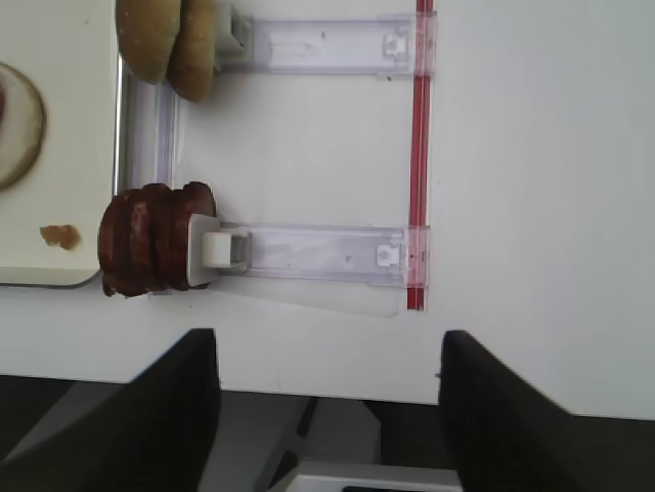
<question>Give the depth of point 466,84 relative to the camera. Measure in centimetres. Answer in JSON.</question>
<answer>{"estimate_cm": 30.9}</answer>
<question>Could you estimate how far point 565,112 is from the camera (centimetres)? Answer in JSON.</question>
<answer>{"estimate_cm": 30.2}</answer>
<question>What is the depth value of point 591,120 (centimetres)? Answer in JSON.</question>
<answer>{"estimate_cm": 30.1}</answer>
